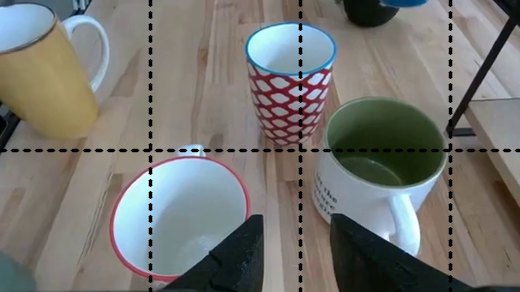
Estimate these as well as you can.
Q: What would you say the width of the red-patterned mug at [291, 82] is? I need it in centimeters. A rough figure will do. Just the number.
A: 8
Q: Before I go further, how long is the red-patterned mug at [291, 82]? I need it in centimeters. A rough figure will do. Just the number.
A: 12
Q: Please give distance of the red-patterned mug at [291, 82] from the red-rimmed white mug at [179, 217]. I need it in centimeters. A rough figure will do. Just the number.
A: 15
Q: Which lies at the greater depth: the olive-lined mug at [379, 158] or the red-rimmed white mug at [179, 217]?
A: olive-lined mug
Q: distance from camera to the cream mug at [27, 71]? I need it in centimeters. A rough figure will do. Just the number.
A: 29
